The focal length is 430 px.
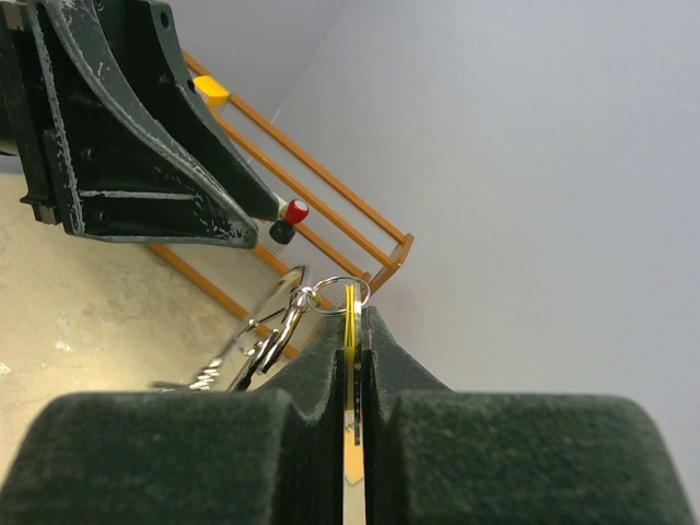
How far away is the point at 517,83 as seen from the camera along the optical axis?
25.92 inches

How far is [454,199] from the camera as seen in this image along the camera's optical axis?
73.7 cm

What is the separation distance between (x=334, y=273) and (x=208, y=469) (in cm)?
74.9

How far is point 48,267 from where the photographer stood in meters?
0.627

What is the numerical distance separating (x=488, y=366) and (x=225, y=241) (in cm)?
61.8

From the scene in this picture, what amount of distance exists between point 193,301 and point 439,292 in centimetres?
43.2

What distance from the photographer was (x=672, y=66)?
0.543m

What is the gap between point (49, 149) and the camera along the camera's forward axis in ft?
0.585

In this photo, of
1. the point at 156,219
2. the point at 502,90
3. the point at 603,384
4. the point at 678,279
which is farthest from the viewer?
the point at 502,90

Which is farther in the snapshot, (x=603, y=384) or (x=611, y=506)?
(x=603, y=384)

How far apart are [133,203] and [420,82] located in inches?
26.27

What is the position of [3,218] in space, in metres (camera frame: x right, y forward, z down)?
(-0.529, 0.634, -0.075)

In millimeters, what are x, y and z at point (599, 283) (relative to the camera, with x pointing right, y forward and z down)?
(348, 611, 22)

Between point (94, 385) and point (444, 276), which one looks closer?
point (94, 385)

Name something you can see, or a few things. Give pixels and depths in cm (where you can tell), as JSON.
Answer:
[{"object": "small link ring", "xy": [328, 296]}, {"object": "yellow tag", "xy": [351, 328], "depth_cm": 11.8}]

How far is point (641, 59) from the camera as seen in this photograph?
562 millimetres

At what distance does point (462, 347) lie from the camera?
75.2cm

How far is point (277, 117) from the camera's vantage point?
98.1 cm
